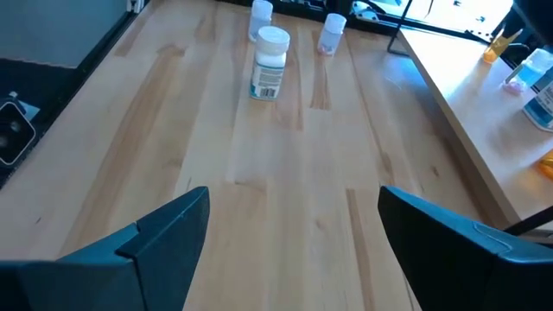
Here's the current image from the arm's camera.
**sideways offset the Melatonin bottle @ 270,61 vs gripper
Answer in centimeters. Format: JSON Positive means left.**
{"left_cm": 1.9}

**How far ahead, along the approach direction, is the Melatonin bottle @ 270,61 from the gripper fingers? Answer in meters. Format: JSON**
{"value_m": 0.263}

